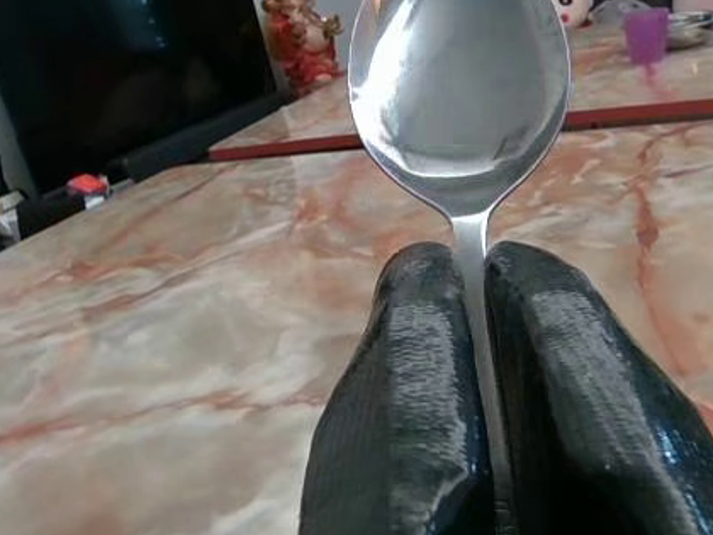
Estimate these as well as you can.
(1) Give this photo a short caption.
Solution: Gripper holding a spoon over a marbled table
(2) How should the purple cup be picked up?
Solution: Grip it gently around its sides and keep it upright.
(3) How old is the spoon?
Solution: Can't tell from the photo.
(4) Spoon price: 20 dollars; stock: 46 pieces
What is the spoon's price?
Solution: 20 dollars
(5) The point @ <457, 55> is how far from the camera, in cm?
Solution: 11.9
(6) What's the depth of the spot at pixel <240, 432> in this frame, in cm?
Solution: 38.7
(7) Could you check which is nearer to the camera, the spot at pixel <589, 135> or the spot at pixel <61, 493>?
Solution: spot at pixel <61, 493>
(8) How far does the spot at pixel <185, 464> lie from the point of view of this shot, in cm?
Solution: 37.1
